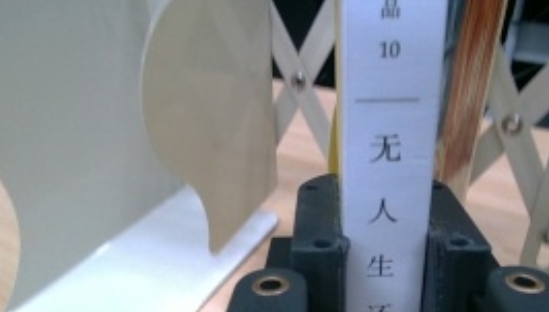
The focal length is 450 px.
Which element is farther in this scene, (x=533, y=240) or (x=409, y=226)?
(x=533, y=240)

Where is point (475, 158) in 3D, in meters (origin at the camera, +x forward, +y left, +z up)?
(0.213, -0.100, -0.001)

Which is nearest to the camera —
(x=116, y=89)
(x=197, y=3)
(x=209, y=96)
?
(x=197, y=3)

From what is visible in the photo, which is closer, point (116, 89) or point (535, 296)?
point (535, 296)

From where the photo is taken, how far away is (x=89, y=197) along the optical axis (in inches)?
10.77

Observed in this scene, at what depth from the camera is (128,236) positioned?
11.62 inches

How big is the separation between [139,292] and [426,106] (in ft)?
0.73

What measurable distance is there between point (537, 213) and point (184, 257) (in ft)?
0.65

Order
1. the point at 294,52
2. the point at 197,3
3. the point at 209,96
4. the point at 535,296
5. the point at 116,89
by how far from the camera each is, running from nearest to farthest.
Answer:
the point at 535,296
the point at 197,3
the point at 209,96
the point at 294,52
the point at 116,89

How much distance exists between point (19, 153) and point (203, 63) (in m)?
0.10

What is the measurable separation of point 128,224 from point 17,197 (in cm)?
7.5

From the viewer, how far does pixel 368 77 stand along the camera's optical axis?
70 millimetres

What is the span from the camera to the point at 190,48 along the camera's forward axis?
7.95 inches

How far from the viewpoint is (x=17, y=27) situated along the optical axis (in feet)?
0.73

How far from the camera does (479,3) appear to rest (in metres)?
0.17

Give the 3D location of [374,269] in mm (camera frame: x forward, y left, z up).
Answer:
(79, -18, -20)

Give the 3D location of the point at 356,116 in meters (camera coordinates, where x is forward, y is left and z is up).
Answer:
(0.072, -0.013, 0.006)

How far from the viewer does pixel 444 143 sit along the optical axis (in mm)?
209

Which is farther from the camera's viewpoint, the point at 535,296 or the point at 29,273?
the point at 29,273

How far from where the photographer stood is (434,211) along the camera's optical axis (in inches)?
3.28

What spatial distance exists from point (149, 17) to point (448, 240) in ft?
0.83

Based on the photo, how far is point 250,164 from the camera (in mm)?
268

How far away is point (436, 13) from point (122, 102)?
24.1 centimetres
